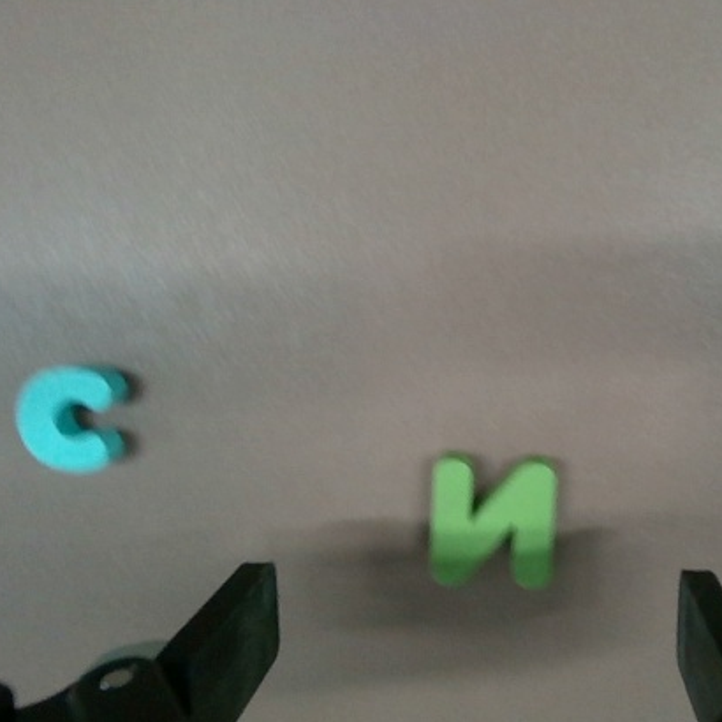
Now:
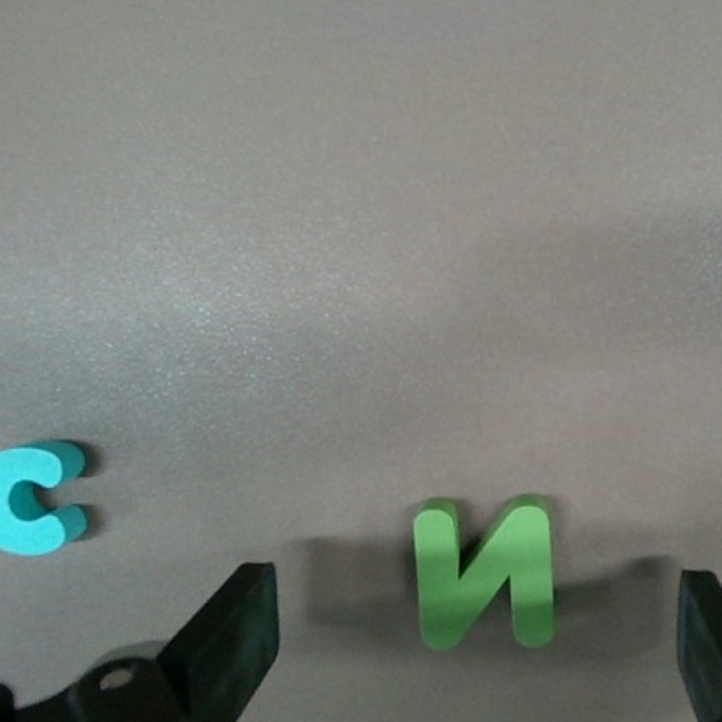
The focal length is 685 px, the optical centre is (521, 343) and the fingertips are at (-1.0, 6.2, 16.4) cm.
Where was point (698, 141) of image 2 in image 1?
[716, 161]
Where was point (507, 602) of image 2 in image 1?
[509, 549]
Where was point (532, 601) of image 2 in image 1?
[532, 550]
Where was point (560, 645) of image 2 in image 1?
[553, 590]
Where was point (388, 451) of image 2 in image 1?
[413, 405]
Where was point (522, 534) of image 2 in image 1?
[529, 488]
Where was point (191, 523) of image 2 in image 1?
[223, 455]
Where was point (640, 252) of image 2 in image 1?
[656, 252]
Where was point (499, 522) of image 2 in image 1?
[509, 475]
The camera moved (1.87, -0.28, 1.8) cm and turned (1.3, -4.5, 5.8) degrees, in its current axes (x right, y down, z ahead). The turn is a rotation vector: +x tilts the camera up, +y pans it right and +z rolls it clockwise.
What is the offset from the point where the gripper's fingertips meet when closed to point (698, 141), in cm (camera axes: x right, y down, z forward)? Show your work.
Same point in image 1: (716, 161)
Lens distortion: small
With the camera's turn undone = (716, 161) rotated by (-1.3, 4.5, -5.8) degrees = (755, 151)
Parallax in x = 755 - 698 = 57 px
Pixels from centre = 755 - 521 = 234 px
Depth = (focal length · move right - pixels from centre · move ahead) / parallax = (685 · 1.87 - 234 · 1.8) / 57 = (1280.95 - 421.2) / 57 = 859.75 / 57 = 15.1 cm
Right of the camera = (x - centre x) · depth / focal length = (698 - 521) · 15.1 / 685 = 3.9 cm
Down from the camera = (y - centre y) · depth / focal length = (141 - 343) · 15.1 / 685 = -4.5 cm
From the fingertips = (right, down, depth) - fingertips = (3.9, -4.5, 15.1) - (-1.0, 6.2, 16.4) = (4.9, -10.7, -1.3) cm
Between the fingers? no
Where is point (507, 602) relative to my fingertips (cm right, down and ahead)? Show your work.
Same point in image 1: (509, 549)
Lens distortion: small
With the camera's turn undone = (509, 549) rotated by (-1.3, 4.5, -5.8) degrees = (585, 564)
Parallax in x = 585 - 507 = 78 px
Pixels from centre = 585 - 521 = 64 px
Depth = (focal length · move right - pixels from centre · move ahead) / parallax = (685 · 1.87 - 64 · 1.8) / 78 = (1280.95 - 115.2) / 78 = 1165.75 / 78 = 14.9 cm
Right of the camera = (x - centre x) · depth / focal length = (507 - 521) · 14.9 / 685 = -0.3 cm
Down from the camera = (y - centre y) · depth / focal length = (602 - 343) · 14.9 / 685 = 5.6 cm
From the fingertips = (right, down, depth) - fingertips = (-0.3, 5.6, 14.9) - (-1.0, 6.2, 16.4) = (0.7, -0.6, -1.5) cm
Between the fingers? yes
